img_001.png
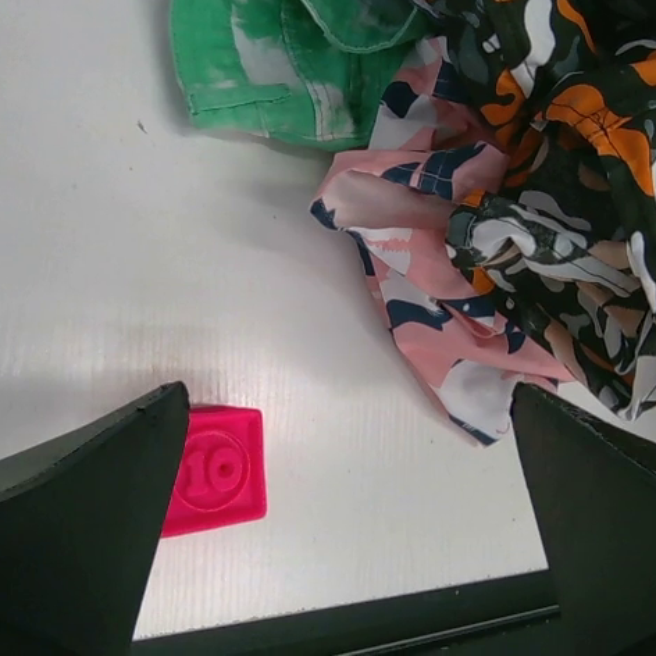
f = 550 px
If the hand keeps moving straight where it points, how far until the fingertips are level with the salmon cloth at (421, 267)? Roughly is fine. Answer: 0.13 m
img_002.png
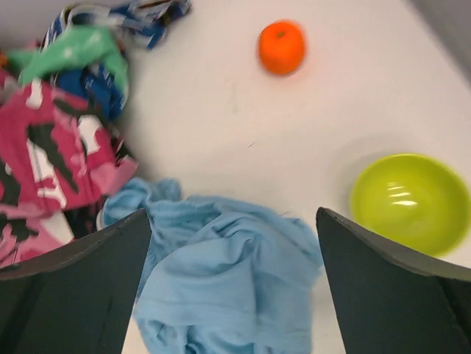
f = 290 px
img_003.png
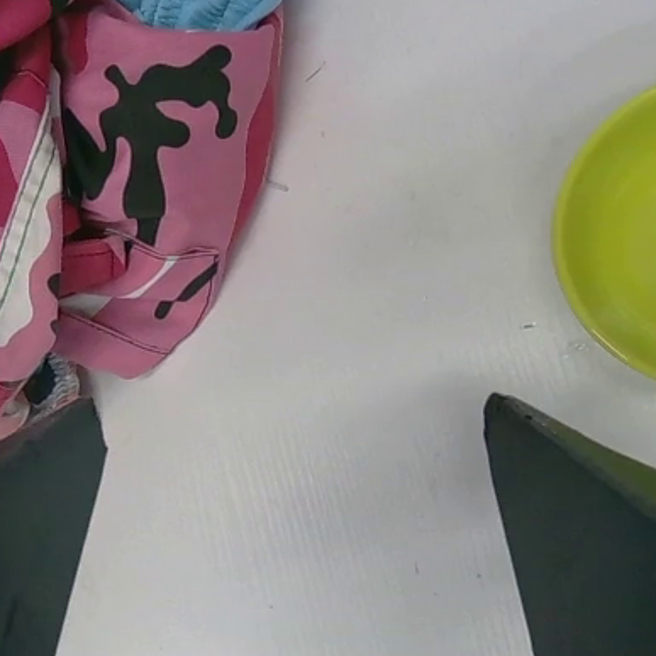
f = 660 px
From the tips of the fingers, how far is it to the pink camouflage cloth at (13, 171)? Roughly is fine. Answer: 0.20 m
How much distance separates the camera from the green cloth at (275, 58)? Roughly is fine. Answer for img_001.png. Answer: 0.31 m
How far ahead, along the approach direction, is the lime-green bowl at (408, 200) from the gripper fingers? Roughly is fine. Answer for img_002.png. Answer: 0.11 m
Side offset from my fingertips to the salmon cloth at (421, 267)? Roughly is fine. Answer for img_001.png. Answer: 0.04 m right
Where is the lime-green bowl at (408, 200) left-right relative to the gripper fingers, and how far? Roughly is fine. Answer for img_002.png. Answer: 0.20 m right
